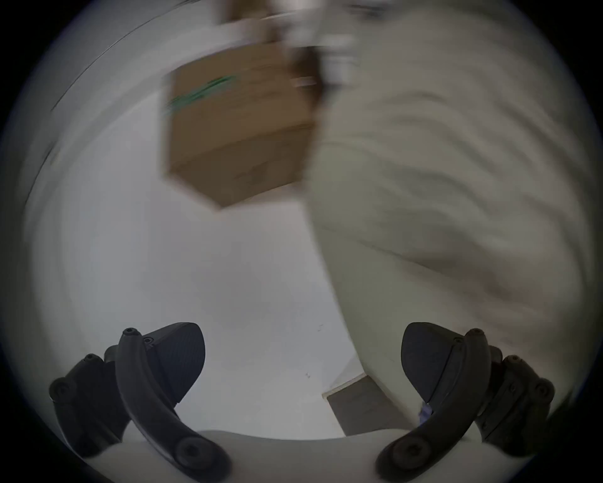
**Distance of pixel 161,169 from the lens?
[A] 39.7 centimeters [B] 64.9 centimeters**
A

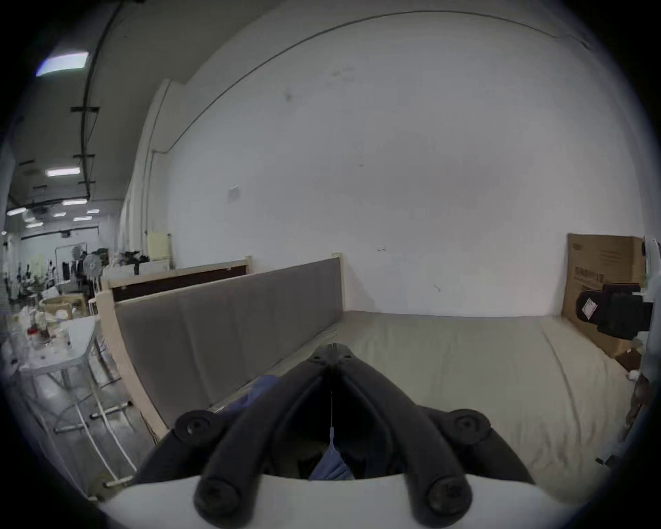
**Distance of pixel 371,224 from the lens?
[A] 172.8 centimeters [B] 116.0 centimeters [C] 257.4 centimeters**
B

